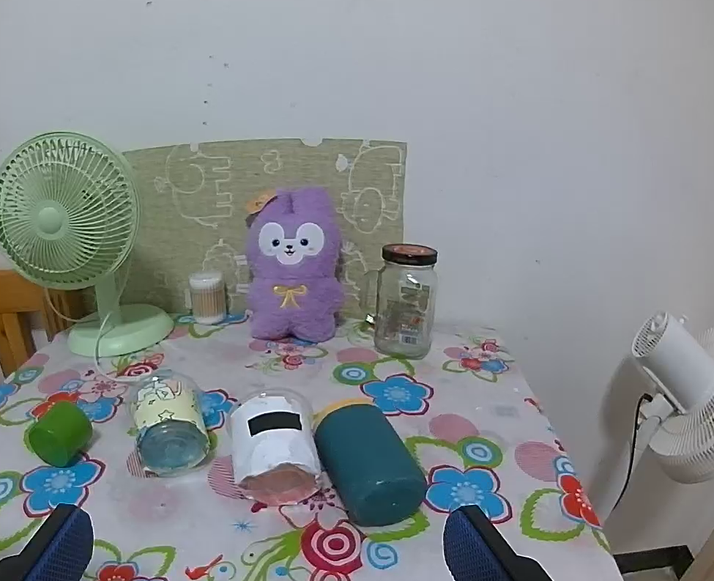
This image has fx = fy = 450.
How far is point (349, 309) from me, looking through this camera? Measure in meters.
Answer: 0.732 m
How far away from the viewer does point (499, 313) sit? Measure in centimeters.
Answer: 74.5 cm
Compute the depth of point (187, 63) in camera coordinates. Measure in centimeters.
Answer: 61.4 cm
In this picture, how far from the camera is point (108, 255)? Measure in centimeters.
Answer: 51.7 cm
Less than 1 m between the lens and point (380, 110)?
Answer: yes
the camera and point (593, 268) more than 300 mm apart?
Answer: yes
